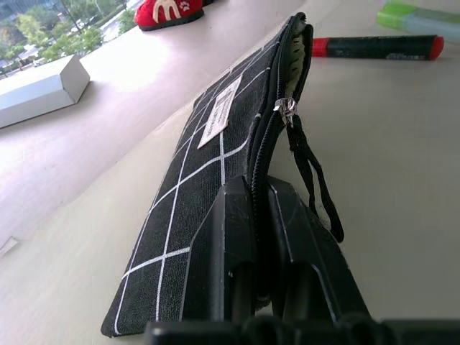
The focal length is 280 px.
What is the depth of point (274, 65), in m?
0.132
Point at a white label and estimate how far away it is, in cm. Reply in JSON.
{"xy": [223, 111], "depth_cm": 15.3}
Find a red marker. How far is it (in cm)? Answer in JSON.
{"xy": [377, 48], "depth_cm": 23.8}
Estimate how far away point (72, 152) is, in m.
0.288
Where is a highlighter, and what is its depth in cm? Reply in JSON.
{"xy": [420, 16], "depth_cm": 25.7}
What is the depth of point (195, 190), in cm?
13.2
